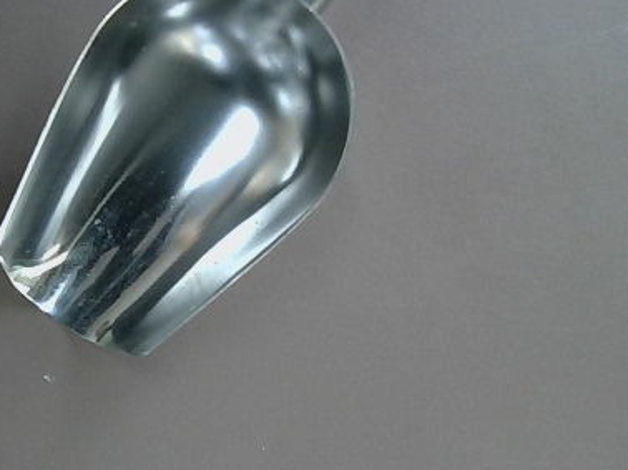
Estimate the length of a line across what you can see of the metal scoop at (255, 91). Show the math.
True size ≈ 9.1 cm
Edge pixels: (108, 15), (344, 138)
Size in pixels = √((344 - 108)² + (138 - 15)²) = 266 px
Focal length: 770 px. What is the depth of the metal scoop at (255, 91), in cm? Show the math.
Distance from the camera = focal length × true size / size in pixels = 770 × 9.1 / 266 = 26.3 cm
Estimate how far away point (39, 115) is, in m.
0.296
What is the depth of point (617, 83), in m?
0.324
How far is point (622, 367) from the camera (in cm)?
33.3
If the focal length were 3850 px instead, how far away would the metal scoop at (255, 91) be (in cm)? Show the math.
Distance from the camera = focal length × true size / size in pixels = 3850 × 9.1 / 266 = 131.7 cm
